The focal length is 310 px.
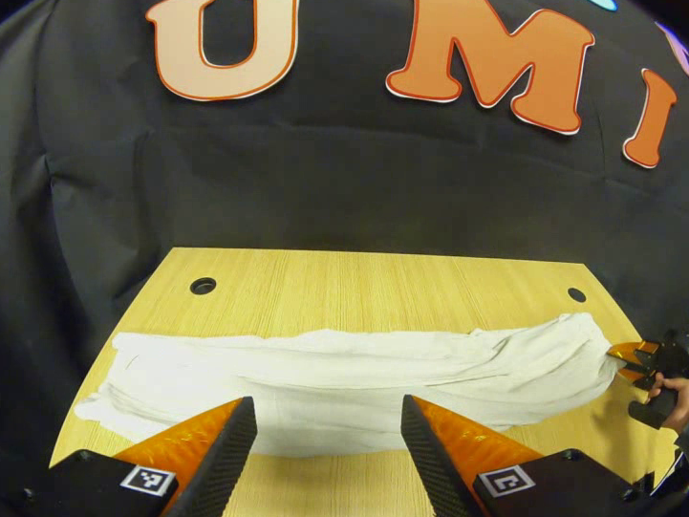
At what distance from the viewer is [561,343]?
1.389 feet

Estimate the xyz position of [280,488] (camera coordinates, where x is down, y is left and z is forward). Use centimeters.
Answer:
(30.3, 7.1, 25.4)

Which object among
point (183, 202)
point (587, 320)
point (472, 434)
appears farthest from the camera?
point (183, 202)

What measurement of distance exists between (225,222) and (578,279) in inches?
36.47

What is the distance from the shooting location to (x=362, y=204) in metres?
0.596

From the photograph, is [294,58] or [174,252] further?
[174,252]

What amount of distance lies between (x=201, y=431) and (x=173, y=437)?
13mm

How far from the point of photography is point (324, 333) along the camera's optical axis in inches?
19.37

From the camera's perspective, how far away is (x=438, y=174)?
51.6 centimetres

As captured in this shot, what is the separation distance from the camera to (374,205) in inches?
23.54

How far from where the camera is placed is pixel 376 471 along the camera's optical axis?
0.929ft

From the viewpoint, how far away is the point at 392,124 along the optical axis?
46.1 centimetres

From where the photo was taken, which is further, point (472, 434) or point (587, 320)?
point (587, 320)

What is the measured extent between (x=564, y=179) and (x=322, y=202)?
514mm

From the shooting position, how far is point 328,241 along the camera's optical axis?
2.233 ft

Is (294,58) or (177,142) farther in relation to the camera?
(177,142)

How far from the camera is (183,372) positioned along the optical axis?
39.0cm

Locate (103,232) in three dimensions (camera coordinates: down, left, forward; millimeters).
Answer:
(-76, 531, 524)

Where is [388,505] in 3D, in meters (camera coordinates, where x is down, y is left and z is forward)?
(0.321, -0.057, 0.240)

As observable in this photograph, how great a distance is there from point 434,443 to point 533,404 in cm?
39.0

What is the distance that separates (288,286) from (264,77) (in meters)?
0.452

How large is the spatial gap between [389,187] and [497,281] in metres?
0.353

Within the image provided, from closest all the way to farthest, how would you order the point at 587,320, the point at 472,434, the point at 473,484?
the point at 473,484, the point at 472,434, the point at 587,320
